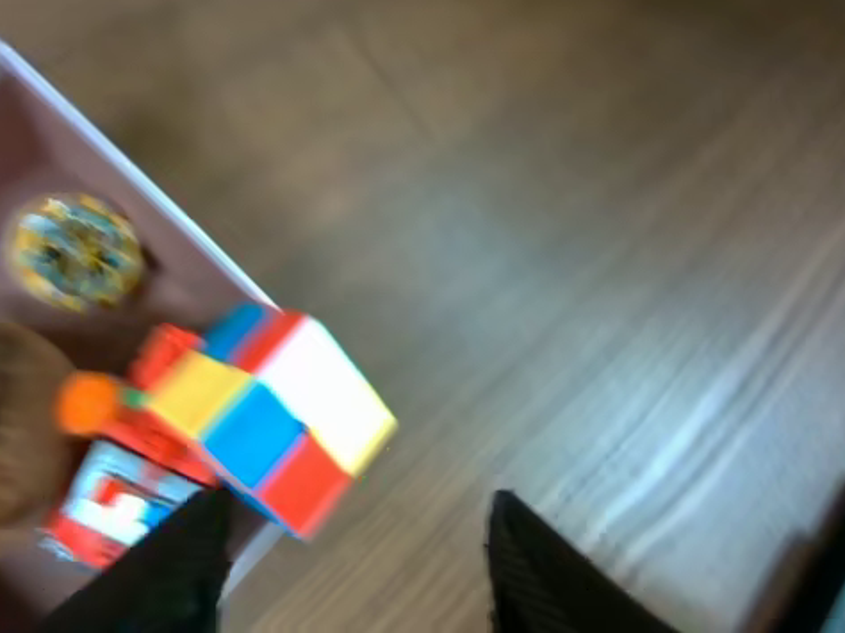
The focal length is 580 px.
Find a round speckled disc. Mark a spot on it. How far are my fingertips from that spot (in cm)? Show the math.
Where the fingertips would meet: pixel (354, 518), depth ≈ 9.5 cm
Round speckled disc: pixel (73, 250), depth ≈ 24.8 cm
Ahead = object depth − fingertip depth = 24.8 − 9.5 = 15.3 cm
Right of the fingertips ≈ -12.2 cm
Down from the fingertips ≈ -6.1 cm
Straight-line distance = √(ahead² + right² + down²) = √(15.3² + (-12.2)² + (-6.1)²) = 20.5 cm
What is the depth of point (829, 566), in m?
0.35
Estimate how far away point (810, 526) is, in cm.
36.4
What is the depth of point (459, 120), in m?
0.36
